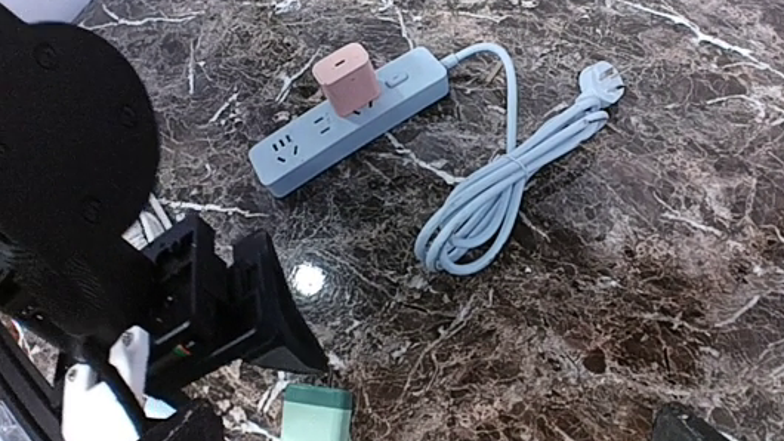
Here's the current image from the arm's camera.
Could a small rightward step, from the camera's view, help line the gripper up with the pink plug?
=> no
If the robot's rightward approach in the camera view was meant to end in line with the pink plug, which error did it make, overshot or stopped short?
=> overshot
